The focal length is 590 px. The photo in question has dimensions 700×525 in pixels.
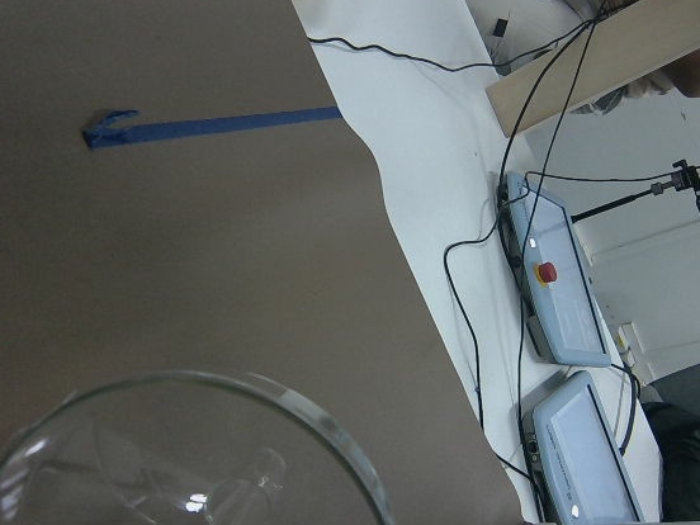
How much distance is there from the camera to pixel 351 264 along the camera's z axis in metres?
0.416

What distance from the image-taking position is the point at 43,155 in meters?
0.274

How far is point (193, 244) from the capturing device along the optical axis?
32.0 cm

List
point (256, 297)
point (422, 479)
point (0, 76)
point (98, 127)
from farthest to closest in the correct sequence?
1. point (422, 479)
2. point (256, 297)
3. point (98, 127)
4. point (0, 76)

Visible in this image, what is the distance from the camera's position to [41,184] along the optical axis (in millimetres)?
268

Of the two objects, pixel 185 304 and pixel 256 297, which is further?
pixel 256 297

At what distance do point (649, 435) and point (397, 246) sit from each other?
2.777ft

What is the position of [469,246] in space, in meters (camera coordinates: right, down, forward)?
(0.160, -0.021, 0.784)

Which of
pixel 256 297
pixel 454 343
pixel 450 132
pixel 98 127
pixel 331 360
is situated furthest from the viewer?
pixel 450 132

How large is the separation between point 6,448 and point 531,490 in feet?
2.037

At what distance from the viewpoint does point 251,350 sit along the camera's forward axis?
326mm

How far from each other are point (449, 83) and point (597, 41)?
232 millimetres

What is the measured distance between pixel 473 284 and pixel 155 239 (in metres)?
0.525

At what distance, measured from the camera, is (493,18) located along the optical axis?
1137 millimetres

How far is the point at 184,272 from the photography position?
1.019 feet

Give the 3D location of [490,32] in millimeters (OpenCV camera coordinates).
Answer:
(272, -446, 1141)

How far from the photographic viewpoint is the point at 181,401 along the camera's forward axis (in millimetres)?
240

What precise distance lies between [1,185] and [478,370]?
55.9cm

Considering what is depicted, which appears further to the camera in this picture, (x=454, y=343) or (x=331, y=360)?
(x=454, y=343)

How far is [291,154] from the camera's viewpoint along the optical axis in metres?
0.404

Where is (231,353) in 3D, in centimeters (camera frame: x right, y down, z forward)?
(-6.3, 4.8, 31.6)

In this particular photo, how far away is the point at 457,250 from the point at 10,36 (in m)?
0.568
